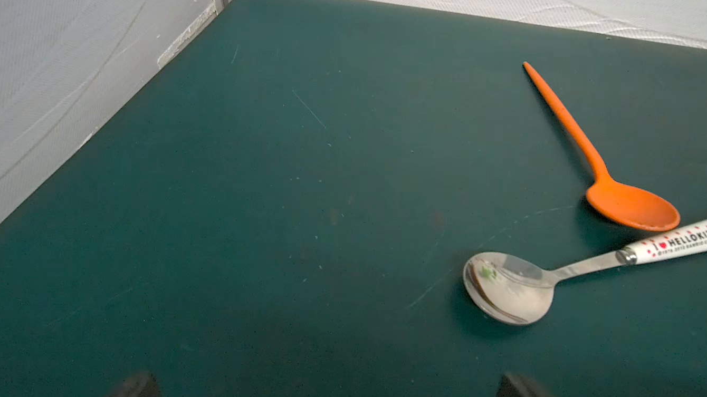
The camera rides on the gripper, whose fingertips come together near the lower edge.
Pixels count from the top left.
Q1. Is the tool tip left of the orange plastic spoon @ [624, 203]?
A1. yes

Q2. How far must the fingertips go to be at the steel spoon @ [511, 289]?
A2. 110 mm

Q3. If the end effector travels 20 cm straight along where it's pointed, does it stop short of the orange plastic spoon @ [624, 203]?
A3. no

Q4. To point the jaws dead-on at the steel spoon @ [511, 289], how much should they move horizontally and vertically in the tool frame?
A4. right: 84 mm / down: 22 mm

